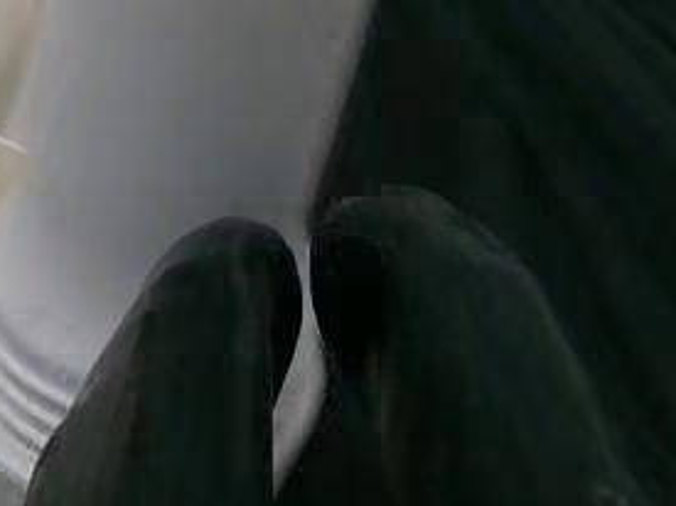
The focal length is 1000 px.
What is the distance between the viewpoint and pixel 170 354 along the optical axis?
68 millimetres

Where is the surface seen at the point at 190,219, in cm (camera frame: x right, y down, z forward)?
(-1.6, -0.4, 10.6)

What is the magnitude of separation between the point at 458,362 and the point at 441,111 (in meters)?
0.19

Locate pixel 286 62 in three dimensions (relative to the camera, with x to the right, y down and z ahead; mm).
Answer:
(-5, -18, 95)

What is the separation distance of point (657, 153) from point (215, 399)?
0.750 feet

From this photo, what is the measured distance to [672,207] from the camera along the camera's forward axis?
250 mm

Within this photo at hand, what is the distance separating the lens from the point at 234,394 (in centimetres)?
6.7

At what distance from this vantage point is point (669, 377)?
22.4 centimetres

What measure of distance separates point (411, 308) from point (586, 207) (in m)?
0.17

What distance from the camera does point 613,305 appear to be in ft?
0.73

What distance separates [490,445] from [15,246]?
75 mm

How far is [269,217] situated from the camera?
11.1 centimetres

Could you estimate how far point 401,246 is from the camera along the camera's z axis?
0.08 metres

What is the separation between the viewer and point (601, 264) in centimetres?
22.9

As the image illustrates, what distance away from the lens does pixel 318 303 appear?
0.306 ft

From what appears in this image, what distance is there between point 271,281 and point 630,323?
159 mm

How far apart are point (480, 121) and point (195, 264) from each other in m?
0.18

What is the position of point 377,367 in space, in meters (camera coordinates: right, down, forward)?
(0.003, 0.009, 0.082)
